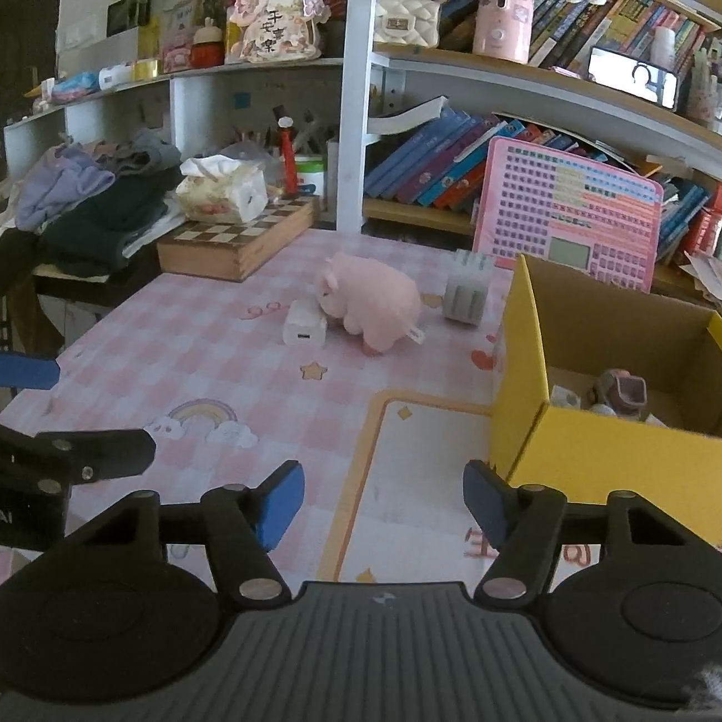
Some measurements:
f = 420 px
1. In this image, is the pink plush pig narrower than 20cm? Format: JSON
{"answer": true}
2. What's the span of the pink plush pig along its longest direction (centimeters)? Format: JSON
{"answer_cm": 10.7}
